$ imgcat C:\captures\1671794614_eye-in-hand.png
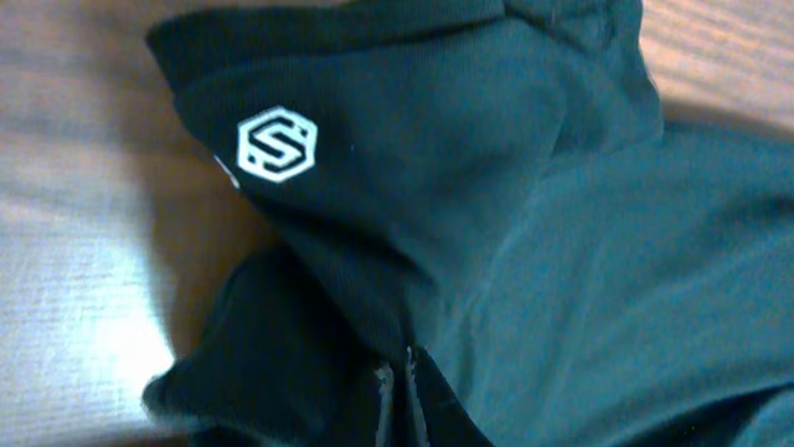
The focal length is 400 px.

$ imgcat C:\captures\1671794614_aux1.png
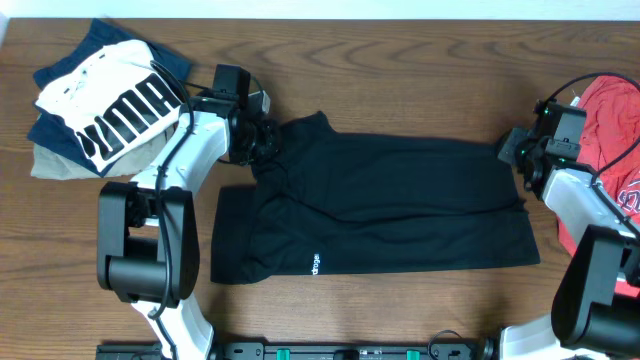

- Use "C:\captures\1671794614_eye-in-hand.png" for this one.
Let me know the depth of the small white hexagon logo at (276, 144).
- 4.6 inches
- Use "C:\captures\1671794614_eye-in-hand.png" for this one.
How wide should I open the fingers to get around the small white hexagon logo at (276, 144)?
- 0.9 inches
